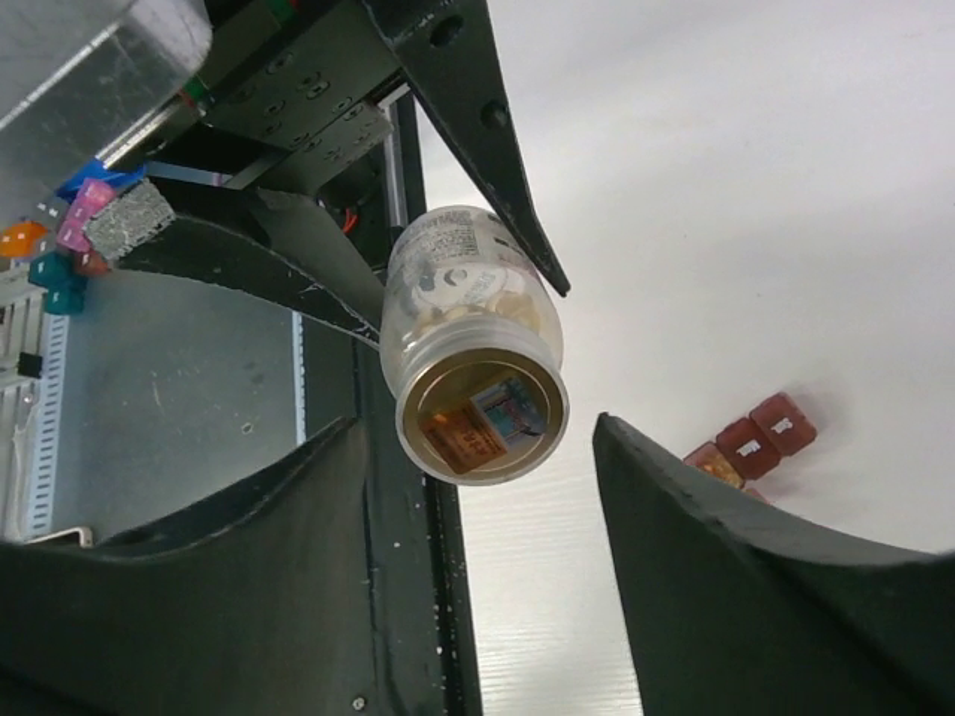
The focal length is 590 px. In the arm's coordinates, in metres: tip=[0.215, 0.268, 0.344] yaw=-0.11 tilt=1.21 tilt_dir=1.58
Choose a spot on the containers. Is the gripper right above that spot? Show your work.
Containers: pixel (746, 443)
Going straight down, the gripper lands at: (479, 427)
Error right in the image ≈ 0.093 m
Error up in the image ≈ 0.034 m, ignoring height (the point only appears below the landing spot because of the viewpoint)
Image right, in the arm's axes = (cos(yaw), sin(yaw)) = (cos(-0.11), sin(-0.11)) = (0.994, -0.110)
Image up, in the arm's axes = (-sin(yaw), cos(yaw)) = (0.110, 0.994)
Move = error right × image right + error up × image up = 0.093 × (0.994, -0.110) + 0.034 × (0.110, 0.994) = (0.096, 0.024) m
Target = tip + move = (0.215, 0.268) + (0.096, 0.024) = (0.311, 0.292) m
Length of the move = √(0.096² + 0.024²) = 0.099 m
Lined up (within 0.02 m)? 0.099 ≥ 0.02, so no
